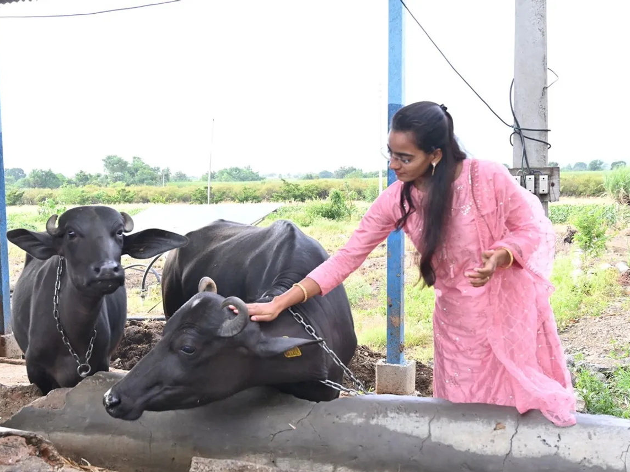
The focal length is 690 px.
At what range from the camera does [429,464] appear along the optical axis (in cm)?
289

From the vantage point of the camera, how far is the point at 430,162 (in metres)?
2.96

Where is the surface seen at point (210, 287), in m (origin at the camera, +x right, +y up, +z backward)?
(-0.51, -0.25, -3.36)

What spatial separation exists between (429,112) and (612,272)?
7.15 meters

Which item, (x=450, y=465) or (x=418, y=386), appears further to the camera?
(x=418, y=386)

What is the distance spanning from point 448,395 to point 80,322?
6.85ft

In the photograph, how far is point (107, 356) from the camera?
420cm

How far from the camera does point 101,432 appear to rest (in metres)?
3.35

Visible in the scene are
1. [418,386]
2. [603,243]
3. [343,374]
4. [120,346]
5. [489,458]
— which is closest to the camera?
[489,458]

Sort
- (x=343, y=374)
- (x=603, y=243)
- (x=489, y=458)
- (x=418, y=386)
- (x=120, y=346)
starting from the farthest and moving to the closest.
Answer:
1. (x=603, y=243)
2. (x=120, y=346)
3. (x=418, y=386)
4. (x=343, y=374)
5. (x=489, y=458)

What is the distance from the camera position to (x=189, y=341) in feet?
9.53

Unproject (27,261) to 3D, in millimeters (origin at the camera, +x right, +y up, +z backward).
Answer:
(-2227, -197, -5362)

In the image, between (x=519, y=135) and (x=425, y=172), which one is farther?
(x=519, y=135)

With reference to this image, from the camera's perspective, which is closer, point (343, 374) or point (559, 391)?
point (559, 391)

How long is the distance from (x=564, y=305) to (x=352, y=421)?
558cm

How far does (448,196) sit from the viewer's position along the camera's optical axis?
2.93 meters

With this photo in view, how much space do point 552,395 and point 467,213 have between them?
2.74 ft

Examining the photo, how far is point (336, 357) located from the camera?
342cm

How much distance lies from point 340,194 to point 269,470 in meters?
14.7

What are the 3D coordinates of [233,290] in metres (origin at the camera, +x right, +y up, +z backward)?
(-0.52, -0.35, -4.41)

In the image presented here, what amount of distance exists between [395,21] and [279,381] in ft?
8.91

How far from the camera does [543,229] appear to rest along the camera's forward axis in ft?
9.46

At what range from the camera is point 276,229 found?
454 centimetres
